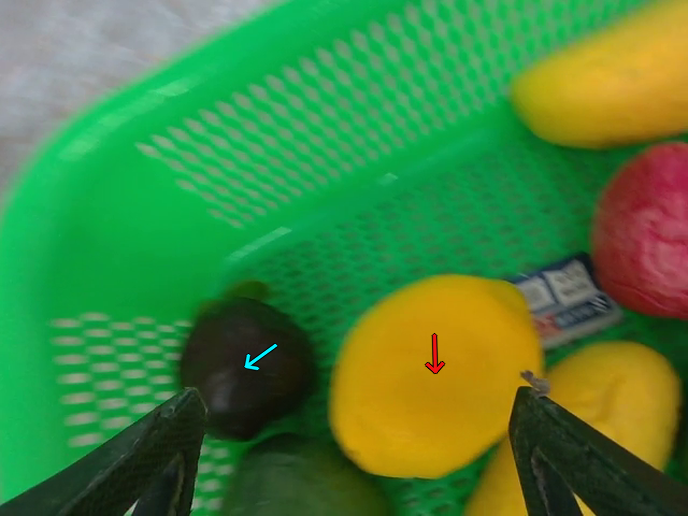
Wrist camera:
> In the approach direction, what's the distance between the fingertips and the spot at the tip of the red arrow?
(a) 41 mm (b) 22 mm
a
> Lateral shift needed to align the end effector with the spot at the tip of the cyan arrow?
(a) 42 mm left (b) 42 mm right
a
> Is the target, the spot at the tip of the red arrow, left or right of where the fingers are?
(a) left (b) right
b
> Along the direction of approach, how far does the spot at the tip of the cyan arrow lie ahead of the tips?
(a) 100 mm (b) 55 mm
b
